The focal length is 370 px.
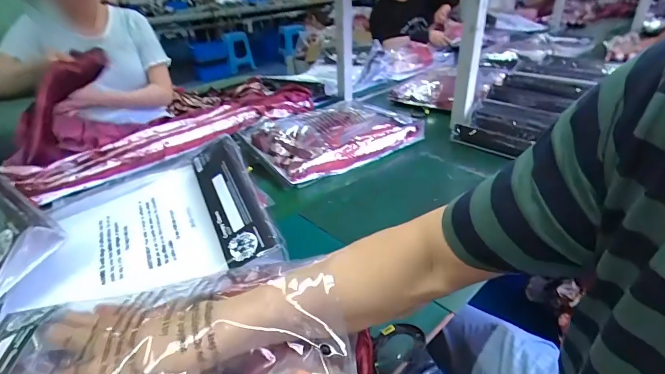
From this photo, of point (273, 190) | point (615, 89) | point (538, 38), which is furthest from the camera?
point (538, 38)

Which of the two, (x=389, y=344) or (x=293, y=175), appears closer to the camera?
(x=389, y=344)

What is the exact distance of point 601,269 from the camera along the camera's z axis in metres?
0.241

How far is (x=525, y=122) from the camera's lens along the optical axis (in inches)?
34.40

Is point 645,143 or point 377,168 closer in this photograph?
point 645,143

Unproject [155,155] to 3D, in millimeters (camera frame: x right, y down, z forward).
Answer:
(-443, -79, 936)

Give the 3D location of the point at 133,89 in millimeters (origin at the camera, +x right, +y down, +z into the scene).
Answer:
(-662, -325, 1242)

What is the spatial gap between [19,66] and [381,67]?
3.834 ft

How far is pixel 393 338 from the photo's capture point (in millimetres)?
434

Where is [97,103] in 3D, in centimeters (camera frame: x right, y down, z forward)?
(-75.0, -26.8, 119.0)

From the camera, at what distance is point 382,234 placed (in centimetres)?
38.3

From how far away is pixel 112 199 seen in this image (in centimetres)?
69.3

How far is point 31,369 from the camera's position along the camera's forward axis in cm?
38.8

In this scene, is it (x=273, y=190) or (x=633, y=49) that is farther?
(x=633, y=49)

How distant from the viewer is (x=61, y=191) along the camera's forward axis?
2.674ft

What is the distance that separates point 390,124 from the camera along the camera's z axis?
953mm

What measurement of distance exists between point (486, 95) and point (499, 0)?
181.4 centimetres

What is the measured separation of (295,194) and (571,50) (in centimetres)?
168.5

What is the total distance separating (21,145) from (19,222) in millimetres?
518

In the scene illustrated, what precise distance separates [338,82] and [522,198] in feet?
3.739

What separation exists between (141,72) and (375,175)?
2.929 ft

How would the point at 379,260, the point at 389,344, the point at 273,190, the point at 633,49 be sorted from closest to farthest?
the point at 379,260 → the point at 389,344 → the point at 273,190 → the point at 633,49

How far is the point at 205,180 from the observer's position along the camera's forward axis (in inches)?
27.13
